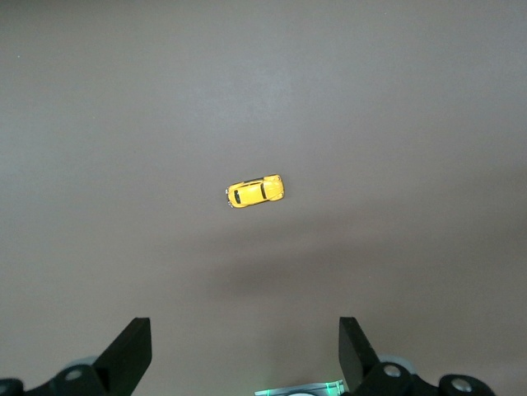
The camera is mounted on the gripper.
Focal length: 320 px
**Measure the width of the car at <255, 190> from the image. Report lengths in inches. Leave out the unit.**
1.7

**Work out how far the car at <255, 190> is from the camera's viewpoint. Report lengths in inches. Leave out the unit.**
23.4

